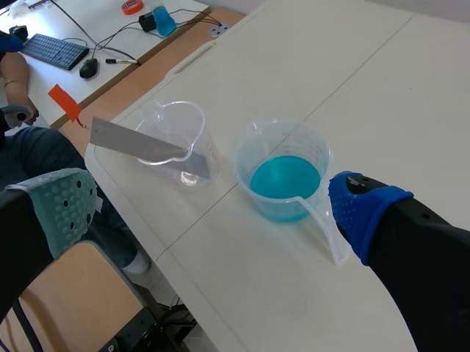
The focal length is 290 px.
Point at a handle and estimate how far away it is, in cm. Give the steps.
Position in the image: (204, 48)
Edge pixels: (165, 78), (214, 41)
Apparent size = √((214 - 165)² + (78 - 41)²) = 61 px
True size ≈ 12.4 cm
Depth = focal length · true size / apparent size = 290 · 12.4 / 61 = 59.0 cm
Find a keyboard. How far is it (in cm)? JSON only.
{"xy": [62, 54], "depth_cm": 110.3}
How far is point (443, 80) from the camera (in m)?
0.38
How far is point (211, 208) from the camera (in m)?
0.37
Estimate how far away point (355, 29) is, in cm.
47.5
